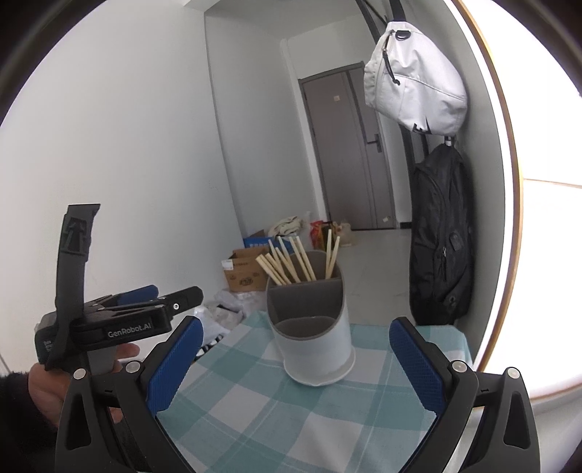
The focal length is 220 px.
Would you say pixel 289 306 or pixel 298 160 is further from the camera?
pixel 298 160

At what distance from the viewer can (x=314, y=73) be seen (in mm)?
2085

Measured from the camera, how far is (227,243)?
1.425 m

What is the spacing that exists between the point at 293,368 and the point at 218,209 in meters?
1.250

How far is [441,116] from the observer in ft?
1.038

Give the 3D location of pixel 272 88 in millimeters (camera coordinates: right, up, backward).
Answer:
(-262, 1697, -1863)

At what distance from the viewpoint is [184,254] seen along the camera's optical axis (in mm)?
1134

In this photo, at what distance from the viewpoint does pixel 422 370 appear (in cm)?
7.2

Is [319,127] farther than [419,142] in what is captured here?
Yes

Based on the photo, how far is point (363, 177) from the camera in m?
2.388

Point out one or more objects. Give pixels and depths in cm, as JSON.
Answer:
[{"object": "chopsticks", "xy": [290, 270], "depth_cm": 33.8}]

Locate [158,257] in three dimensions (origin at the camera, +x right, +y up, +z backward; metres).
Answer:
(-0.712, -0.022, -0.995)

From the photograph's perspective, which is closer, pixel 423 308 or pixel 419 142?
pixel 423 308

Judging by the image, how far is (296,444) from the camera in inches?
7.79

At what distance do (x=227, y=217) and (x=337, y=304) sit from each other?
1.267 meters

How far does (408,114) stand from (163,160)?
1.165 m

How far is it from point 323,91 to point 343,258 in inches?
77.96

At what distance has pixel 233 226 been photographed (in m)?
1.470
